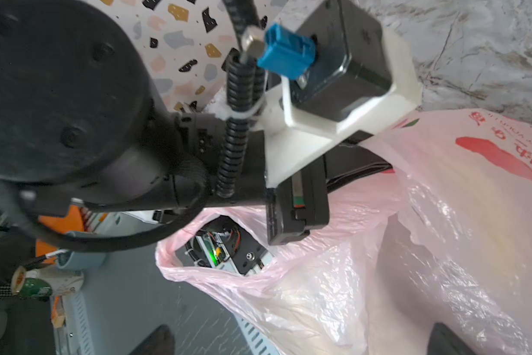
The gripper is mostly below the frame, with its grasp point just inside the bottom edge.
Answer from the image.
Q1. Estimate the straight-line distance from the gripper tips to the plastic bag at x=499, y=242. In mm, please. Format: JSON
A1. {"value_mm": 122}

